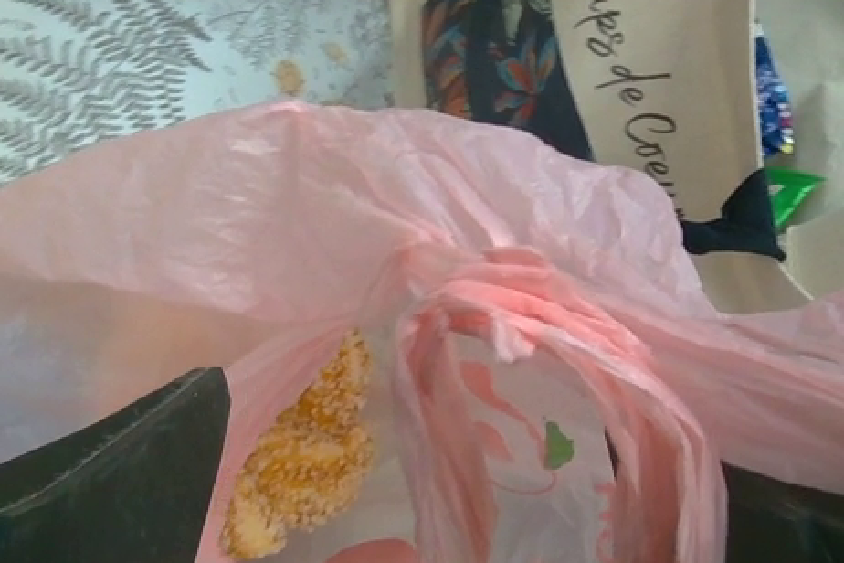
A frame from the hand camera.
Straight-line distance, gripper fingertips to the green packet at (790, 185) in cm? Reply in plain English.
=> Distance is 33.2 centimetres.
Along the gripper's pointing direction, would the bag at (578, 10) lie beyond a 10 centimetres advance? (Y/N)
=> Y
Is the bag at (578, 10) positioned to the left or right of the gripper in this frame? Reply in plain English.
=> Right, no doubt.
